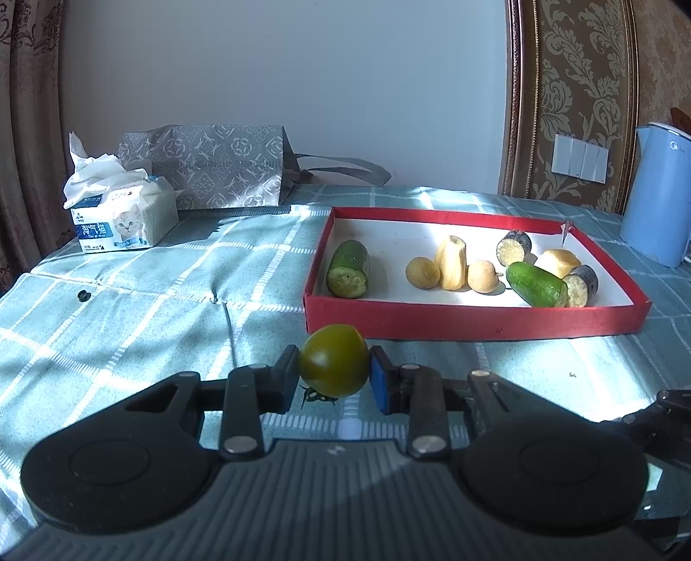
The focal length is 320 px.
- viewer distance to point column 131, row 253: 34.9 centimeters.
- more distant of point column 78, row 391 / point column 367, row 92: Point column 367, row 92.
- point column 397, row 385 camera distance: 9.9 centimeters.
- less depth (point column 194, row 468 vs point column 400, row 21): Point column 194, row 468.
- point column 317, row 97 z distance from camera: 64.0 centimeters.
